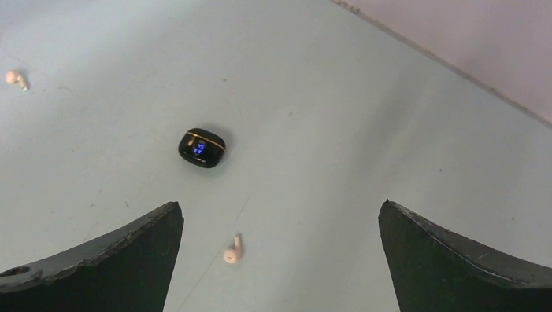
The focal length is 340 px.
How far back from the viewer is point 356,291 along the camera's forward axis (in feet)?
1.210

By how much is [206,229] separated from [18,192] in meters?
0.216

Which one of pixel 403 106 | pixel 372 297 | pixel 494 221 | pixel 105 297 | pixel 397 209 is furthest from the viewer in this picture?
pixel 403 106

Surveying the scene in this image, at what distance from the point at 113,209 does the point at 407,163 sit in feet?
1.217

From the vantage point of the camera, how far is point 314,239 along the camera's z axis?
39.1 centimetres

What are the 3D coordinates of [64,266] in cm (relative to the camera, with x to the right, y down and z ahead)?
(-4.9, 2.6, 7.8)

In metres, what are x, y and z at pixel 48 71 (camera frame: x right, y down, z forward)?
(-0.305, -0.114, 0.460)

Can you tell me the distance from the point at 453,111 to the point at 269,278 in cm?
36.5

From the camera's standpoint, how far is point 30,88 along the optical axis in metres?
0.444

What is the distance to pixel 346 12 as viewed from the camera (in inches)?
22.67

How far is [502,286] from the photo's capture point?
0.065 meters

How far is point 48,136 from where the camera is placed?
41.6 cm

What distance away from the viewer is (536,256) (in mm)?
409

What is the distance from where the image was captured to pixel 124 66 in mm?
476

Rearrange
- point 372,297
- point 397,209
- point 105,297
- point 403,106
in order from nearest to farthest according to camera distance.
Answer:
point 105,297 < point 397,209 < point 372,297 < point 403,106

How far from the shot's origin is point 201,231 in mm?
382

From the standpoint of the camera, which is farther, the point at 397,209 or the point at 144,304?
the point at 397,209

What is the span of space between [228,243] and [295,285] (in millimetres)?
88

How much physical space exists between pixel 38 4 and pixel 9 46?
8.6 centimetres

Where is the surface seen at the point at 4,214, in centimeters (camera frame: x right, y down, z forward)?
(-29.6, 6.5, 36.9)

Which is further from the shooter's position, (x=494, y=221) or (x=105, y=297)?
(x=494, y=221)

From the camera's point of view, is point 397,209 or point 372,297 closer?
point 397,209

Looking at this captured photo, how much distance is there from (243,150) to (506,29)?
0.407 metres
